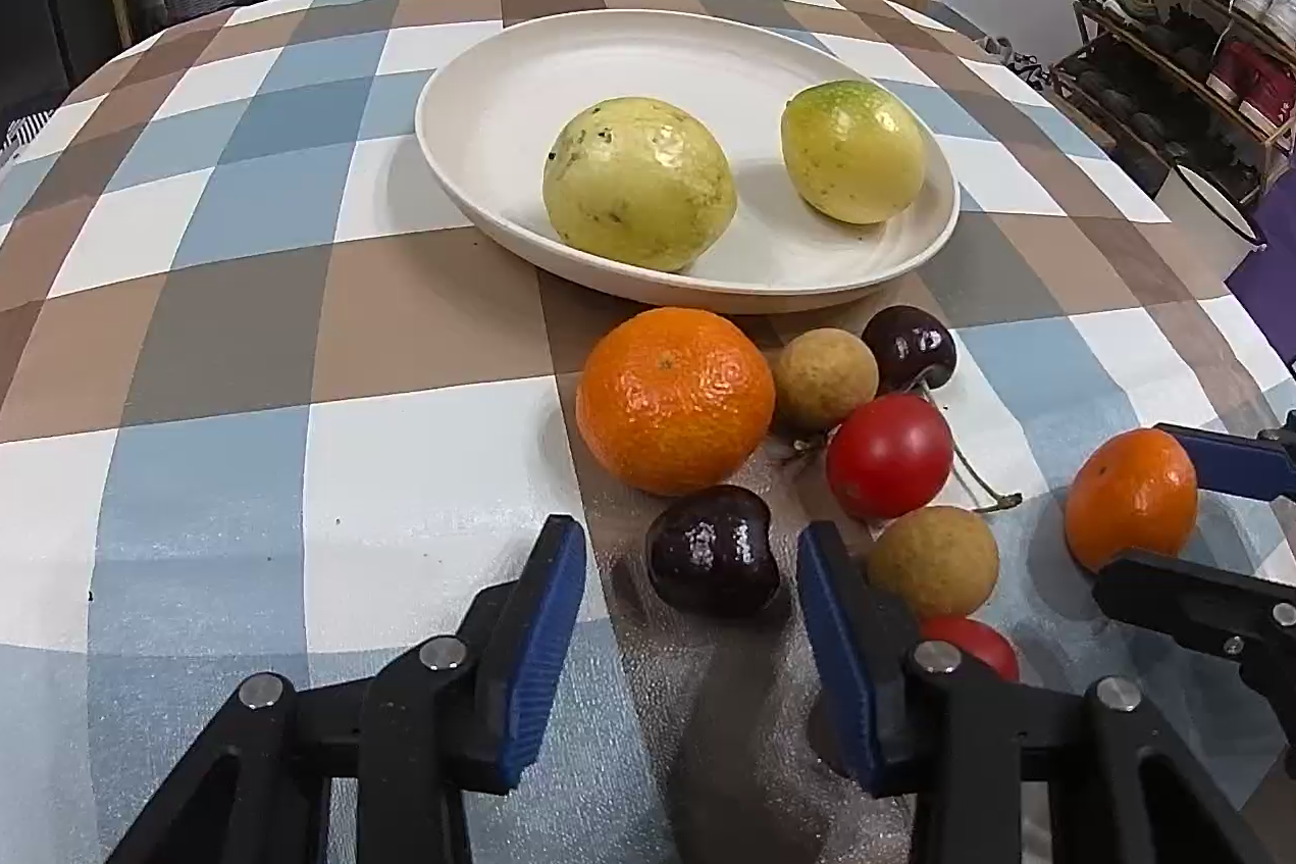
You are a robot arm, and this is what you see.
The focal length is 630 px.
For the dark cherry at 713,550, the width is 24 millimetres.
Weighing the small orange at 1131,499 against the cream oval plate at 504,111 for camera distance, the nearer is the small orange.
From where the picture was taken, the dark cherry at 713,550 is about 113 millimetres away.
